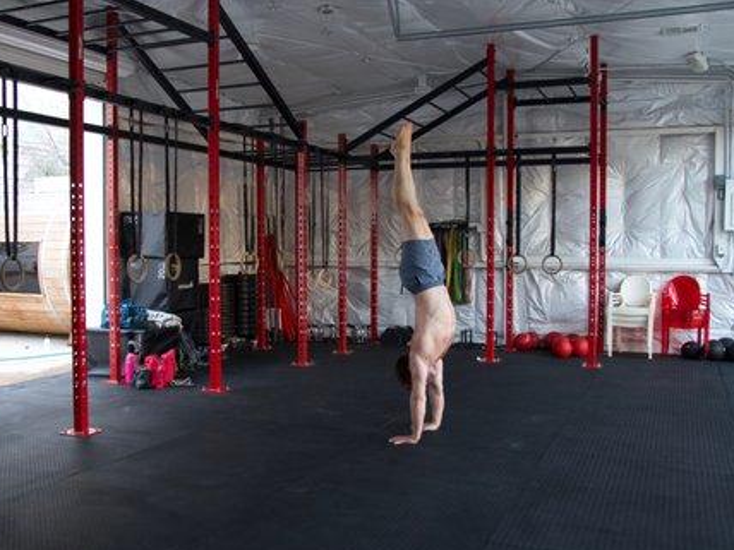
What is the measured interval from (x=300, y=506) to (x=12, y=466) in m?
1.73

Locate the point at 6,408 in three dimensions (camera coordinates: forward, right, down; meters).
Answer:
(5.78, -2.70, 1.00)

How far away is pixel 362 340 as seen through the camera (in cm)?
1003

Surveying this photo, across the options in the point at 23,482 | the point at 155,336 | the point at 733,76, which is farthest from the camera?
the point at 733,76

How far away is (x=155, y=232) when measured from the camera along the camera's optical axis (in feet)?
25.4

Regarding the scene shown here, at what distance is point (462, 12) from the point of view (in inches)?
270

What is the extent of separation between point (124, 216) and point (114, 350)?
1.31 m

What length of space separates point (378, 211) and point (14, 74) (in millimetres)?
6337

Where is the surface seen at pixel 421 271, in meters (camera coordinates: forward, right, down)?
(4.78, 0.32, -0.02)

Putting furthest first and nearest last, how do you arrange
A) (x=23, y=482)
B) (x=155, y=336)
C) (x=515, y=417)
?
(x=155, y=336) > (x=515, y=417) > (x=23, y=482)

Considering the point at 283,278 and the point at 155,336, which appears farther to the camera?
the point at 283,278

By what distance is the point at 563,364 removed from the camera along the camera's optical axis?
823cm

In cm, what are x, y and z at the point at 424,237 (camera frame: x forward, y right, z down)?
(477, 34, -22)

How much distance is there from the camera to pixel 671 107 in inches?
361

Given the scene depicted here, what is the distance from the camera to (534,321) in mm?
9733

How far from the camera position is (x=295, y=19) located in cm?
700

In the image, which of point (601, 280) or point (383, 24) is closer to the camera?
point (383, 24)

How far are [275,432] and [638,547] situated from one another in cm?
250

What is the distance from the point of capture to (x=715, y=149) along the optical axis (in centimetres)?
894

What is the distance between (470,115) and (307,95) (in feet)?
6.74

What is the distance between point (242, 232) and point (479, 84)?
339 centimetres

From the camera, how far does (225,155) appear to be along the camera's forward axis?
7749 millimetres
